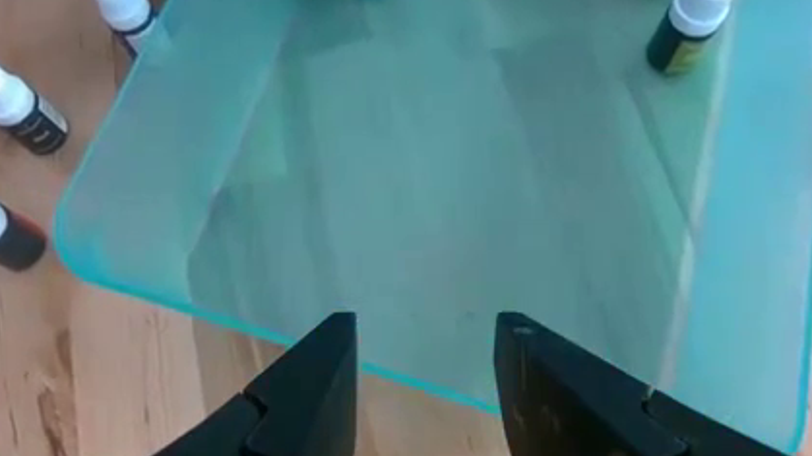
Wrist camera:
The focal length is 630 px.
> Which of the white-capped bottle located at 126,12 or the small bottle located at 10,103 leaves more empty space between itself and the top of the image?
the small bottle
> Hooking the white-capped bottle located at 126,12 and towing it leftward across the picture would take it which way, away from the centre or toward the centre?
away from the centre
